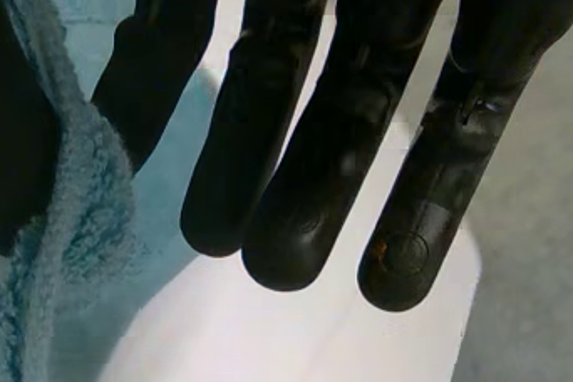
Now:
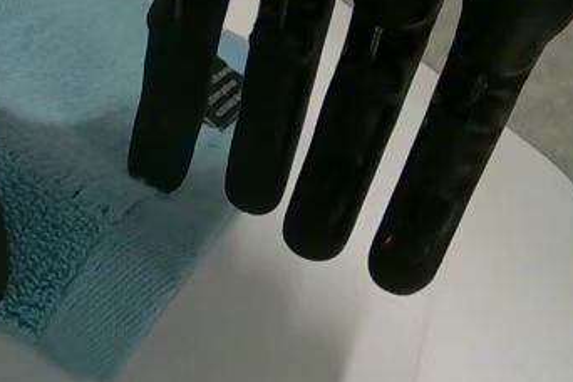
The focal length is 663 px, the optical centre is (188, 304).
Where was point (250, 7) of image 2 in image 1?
hidden
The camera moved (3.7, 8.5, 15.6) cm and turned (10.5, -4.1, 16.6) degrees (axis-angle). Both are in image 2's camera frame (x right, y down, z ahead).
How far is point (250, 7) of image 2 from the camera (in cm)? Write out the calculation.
Same point in image 1: hidden, so can't triangulate
Estimated depth ≈ 47.0 cm
